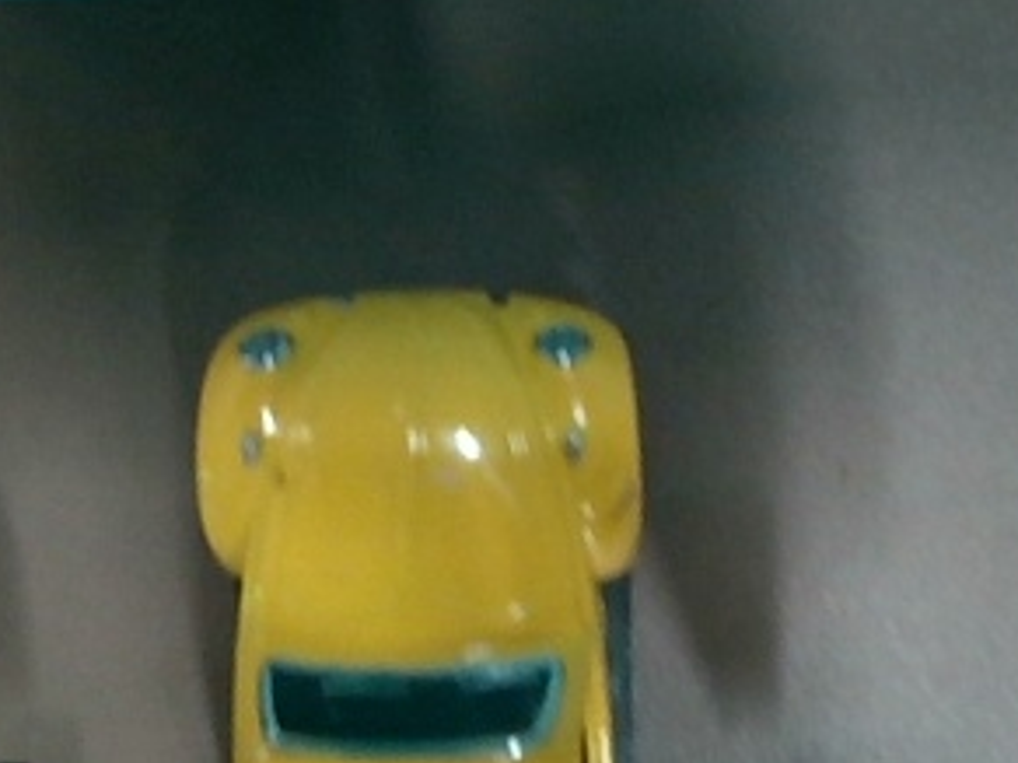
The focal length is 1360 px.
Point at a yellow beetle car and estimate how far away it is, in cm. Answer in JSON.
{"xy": [421, 463], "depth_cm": 13.4}
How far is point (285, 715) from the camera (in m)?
0.133
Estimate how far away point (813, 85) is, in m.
0.154
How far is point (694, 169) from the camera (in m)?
0.156
